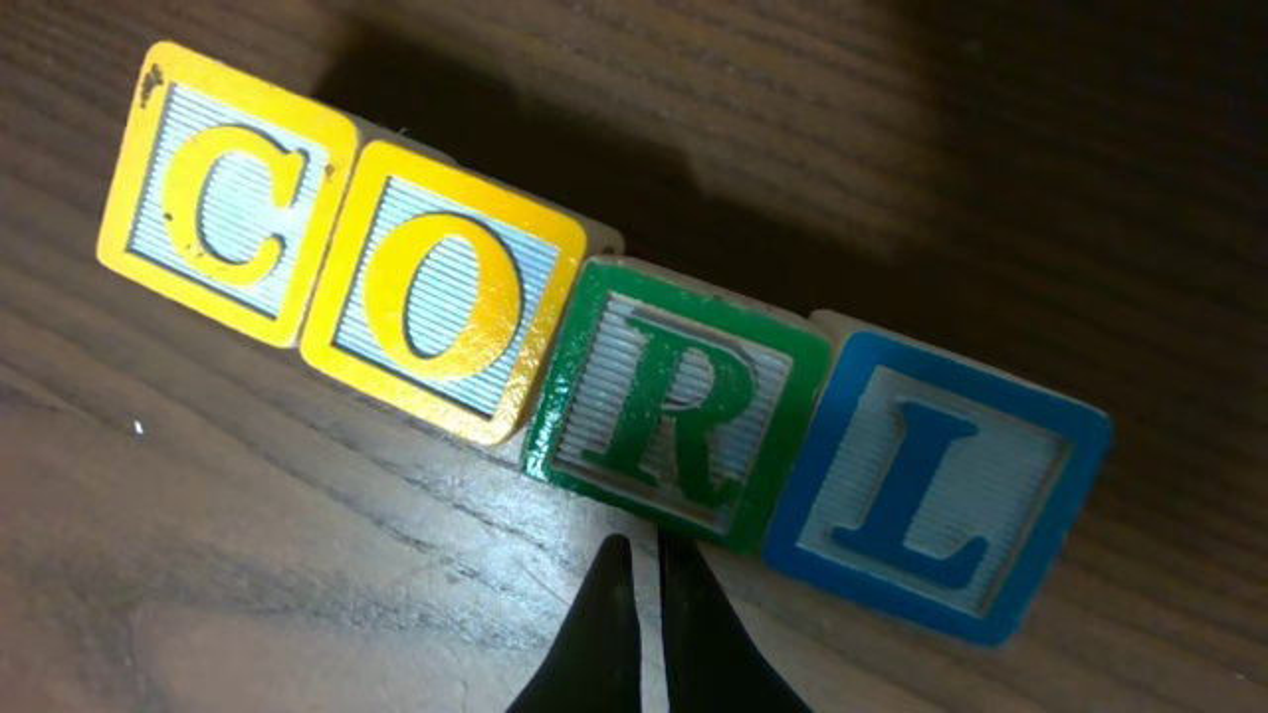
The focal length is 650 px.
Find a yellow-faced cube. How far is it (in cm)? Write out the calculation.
Location: (240, 151)
Endpoints: (186, 303), (261, 79)
Apparent size = √((261 − 186)² + (303 − 79)²) = 236 px
Actual size ≈ 3.0 cm
Depth = focal length × actual size / apparent size = 650 × 3.0 / 236 = 8.3 cm
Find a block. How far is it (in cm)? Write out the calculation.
Location: (944, 474)
Endpoints: (808, 443), (1064, 533)
Apparent size = √((1064 − 808)² + (533 − 443)²) = 271 px
Actual size ≈ 3.0 cm
Depth = focal length × actual size / apparent size = 650 × 3.0 / 271 = 7.2 cm
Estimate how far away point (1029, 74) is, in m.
0.092
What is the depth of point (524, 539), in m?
0.113
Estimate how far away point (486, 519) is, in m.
0.113
